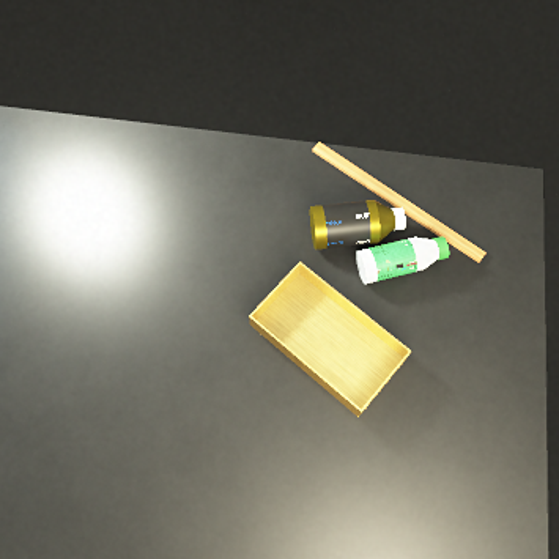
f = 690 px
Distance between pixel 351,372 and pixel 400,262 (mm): 156
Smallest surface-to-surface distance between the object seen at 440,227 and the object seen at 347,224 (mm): 20
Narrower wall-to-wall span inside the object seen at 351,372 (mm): 95
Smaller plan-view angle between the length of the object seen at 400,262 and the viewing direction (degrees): 76
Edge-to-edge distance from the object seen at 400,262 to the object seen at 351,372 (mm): 39
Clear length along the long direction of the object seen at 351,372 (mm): 178
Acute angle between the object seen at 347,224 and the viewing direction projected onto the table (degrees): 83
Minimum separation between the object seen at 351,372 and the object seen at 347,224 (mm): 31
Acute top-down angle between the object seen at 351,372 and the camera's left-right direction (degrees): 41
